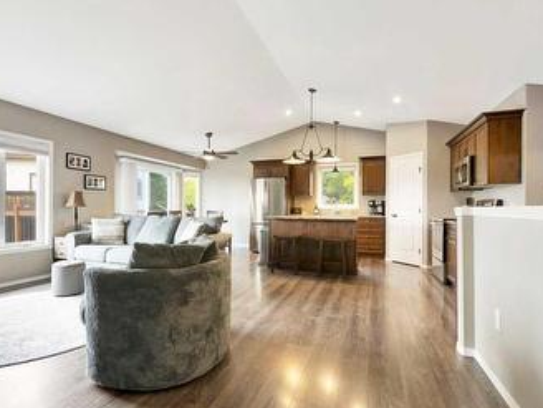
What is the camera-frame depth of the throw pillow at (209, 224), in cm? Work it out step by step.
Edges: (199, 225), (222, 225)
Real size across the line of sight ≈ 31.9 cm
Apparent size = 222 − 199 = 23 px
Focal length ≈ 360 px
Depth = focal length × real size / apparent size = 360 × 31.9 / 23 = 499.3 cm
